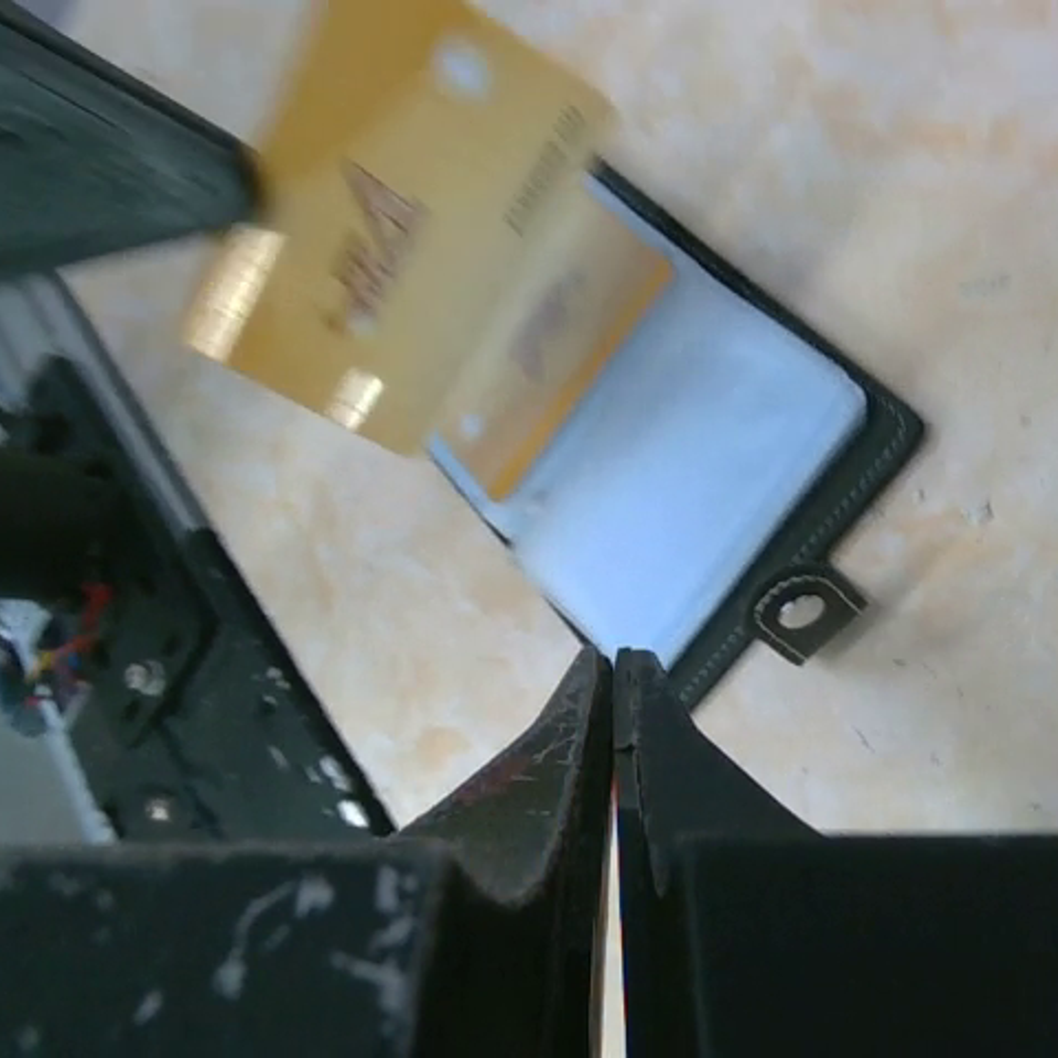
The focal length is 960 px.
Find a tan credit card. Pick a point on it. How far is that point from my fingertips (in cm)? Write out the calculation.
Where the fingertips would meet: pixel (620, 667), depth: about 14.9 cm
Tan credit card: pixel (428, 144), depth: about 17.5 cm
Forward = object depth - fingertip depth = 17.5 - 14.9 = 2.6 cm
Right of the fingertips: about -3.6 cm
Down from the fingertips: about -9.2 cm
Distance = sqrt(forward^2 + right^2 + down^2) = sqrt(2.6^2 + (-3.6)^2 + (-9.2)^2) = 10.2 cm
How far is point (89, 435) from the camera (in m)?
0.423
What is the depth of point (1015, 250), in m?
0.216
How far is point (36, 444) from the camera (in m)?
0.442
